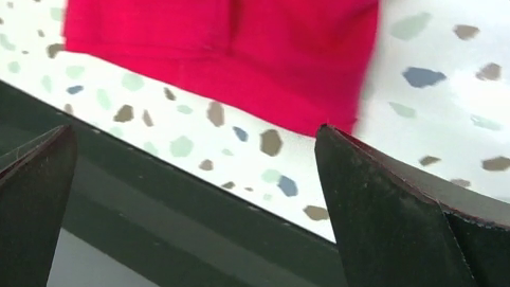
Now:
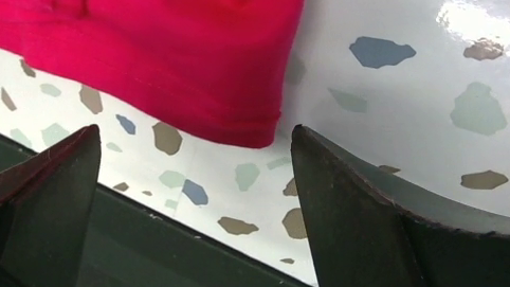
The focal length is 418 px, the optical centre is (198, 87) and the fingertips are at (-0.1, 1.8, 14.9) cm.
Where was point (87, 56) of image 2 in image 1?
[226, 82]
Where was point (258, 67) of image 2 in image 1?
[344, 86]
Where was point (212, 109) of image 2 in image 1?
[312, 116]
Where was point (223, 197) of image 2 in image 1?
[310, 189]
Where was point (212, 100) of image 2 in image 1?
[312, 109]
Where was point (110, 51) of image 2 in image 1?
[243, 78]
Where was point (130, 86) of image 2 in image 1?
[254, 101]
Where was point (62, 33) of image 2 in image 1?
[210, 66]
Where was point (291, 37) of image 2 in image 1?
[365, 68]
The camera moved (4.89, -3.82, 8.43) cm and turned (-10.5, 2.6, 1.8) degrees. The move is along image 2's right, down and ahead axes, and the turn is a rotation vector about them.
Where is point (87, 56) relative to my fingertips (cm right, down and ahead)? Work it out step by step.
In image 1: (226, 82)
Lens distortion: small
Without the rotation = (226, 82) rotated by (10.5, -2.6, -1.8) degrees = (206, 4)
Disparity in x = 206 - 87 = 119 px
Pixels from centre = 206 - 198 = 8 px
Depth = (focal length × move right - pixels from centre × move ahead) / disparity = (418 × 4.89 - 8 × 8.43) / 119 = (2044.02 - 67.44) / 119 = 1976.58 / 119 = 16.6 cm
Right of the camera = (x - centre x) × depth / focal length = (87 - 198) × 16.6 / 418 = -4.4 cm
Down from the camera = (y - centre y) × depth / focal length = (56 - 87) × 16.6 / 418 = -1.2 cm
Offset = (right, down, depth) - fingertips = (-4.4, -1.2, 16.6) - (-0.1, 1.8, 14.9) = (-4.3, -3.0, 1.7) cm
Would the fingertips close on that exact spot? no
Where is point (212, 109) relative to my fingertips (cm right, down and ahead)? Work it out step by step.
In image 1: (312, 116)
Lens distortion: small
Without the rotation = (312, 116) rotated by (10.5, -2.6, -1.8) degrees = (292, 36)
Disparity in x = 292 - 212 = 80 px
Pixels from centre = 292 - 198 = 94 px
Depth = (focal length × move right - pixels from centre × move ahead) / disparity = (418 × 4.89 - 94 × 8.43) / 80 = (2044.02 - 792.42) / 80 = 1251.6 / 80 = 15.6 cm
Right of the camera = (x - centre x) × depth / focal length = (212 - 198) × 15.6 / 418 = 0.5 cm
Down from the camera = (y - centre y) × depth / focal length = (109 - 87) × 15.6 / 418 = 0.8 cm
Offset = (right, down, depth) - fingertips = (0.5, 0.8, 15.6) - (-0.1, 1.8, 14.9) = (0.6, -1.0, 0.7) cm
Would the fingertips close on that exact spot? maybe
